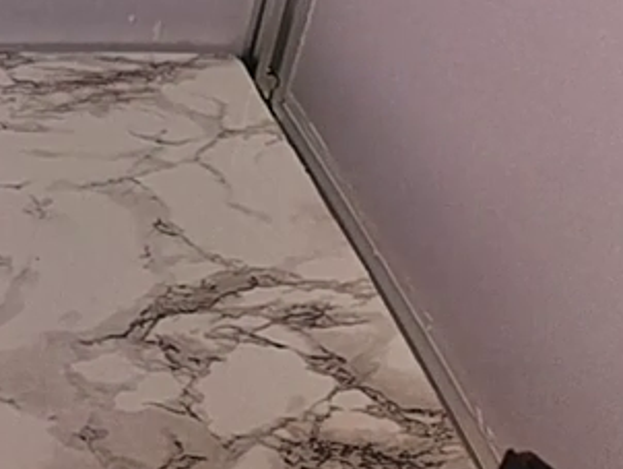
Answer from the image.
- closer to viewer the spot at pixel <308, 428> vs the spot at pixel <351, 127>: The spot at pixel <308, 428>.
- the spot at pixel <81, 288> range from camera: 29 cm.
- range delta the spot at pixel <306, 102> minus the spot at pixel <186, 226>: 16 cm.
